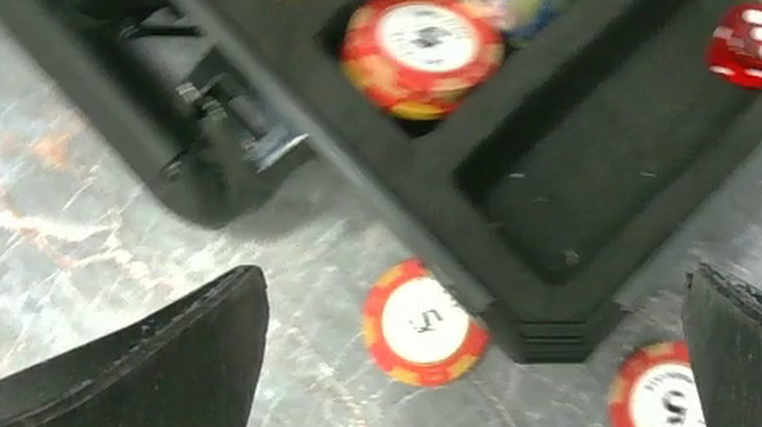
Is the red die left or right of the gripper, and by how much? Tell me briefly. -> About 77 mm to the right, I think.
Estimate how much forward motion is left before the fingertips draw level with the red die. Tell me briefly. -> About 78 mm.
